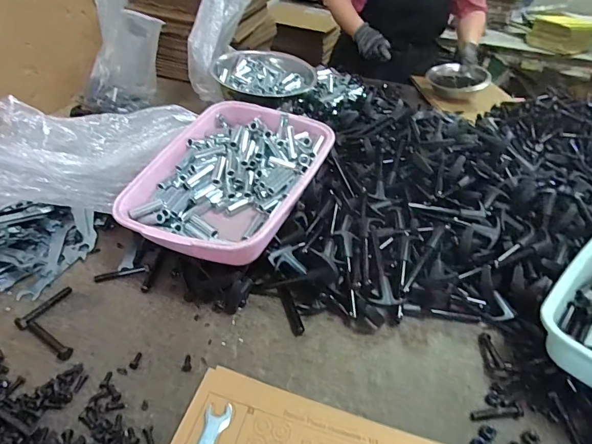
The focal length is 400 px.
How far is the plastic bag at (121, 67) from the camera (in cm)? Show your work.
Edges: (144, 14), (111, 113)
Physical size ≈ 26.0 cm
Apparent size = √((144 - 111)² + (113 - 14)²) = 104 px
Depth = focal length · physical size / apparent size = 400 · 26.0 / 104 = 100.0 cm
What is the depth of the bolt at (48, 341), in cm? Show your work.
Edges: (26, 326), (70, 357)
Physical size ≈ 6.5 cm
Apparent size = √((70 - 26)² + (357 - 326)²) = 54 px
Depth = focal length · physical size / apparent size = 400 · 6.5 / 54 = 48.1 cm
